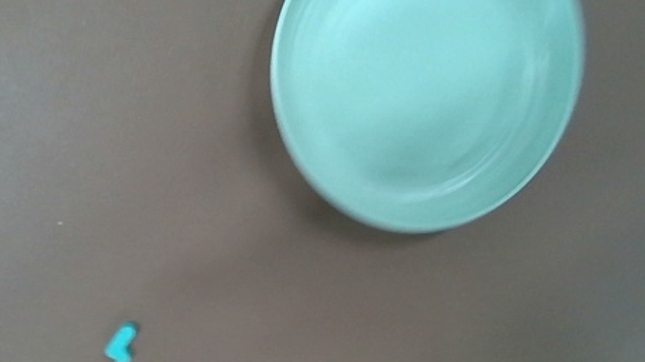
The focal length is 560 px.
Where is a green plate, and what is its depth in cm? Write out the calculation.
Position in the image: (429, 42)
Edge pixels: (272, 59), (582, 59)
Apparent span = 582 - 272 = 310 px
Real span ≈ 19.7 cm
Distance from the camera = focal length * real span / apparent span = 560 * 19.7 / 310 = 35.6 cm
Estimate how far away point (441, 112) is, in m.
0.361
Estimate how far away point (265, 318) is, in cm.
38.5
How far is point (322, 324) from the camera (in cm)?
39.0
